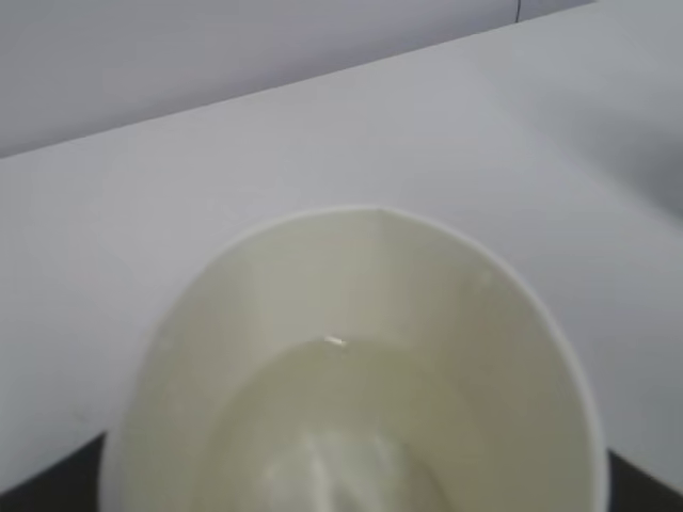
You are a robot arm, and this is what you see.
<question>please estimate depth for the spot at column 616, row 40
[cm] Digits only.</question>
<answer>37.6</answer>
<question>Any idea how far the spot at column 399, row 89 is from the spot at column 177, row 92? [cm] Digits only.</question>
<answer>13.3</answer>
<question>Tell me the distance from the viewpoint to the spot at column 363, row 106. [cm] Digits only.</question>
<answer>31.0</answer>
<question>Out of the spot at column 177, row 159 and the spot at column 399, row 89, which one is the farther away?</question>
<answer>spot at column 399, row 89</answer>
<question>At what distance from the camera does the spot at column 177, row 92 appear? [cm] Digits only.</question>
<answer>31.1</answer>
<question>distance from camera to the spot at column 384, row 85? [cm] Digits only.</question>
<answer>32.9</answer>
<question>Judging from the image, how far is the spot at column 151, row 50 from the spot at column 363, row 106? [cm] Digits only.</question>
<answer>12.1</answer>
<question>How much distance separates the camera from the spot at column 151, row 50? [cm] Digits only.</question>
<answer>29.0</answer>
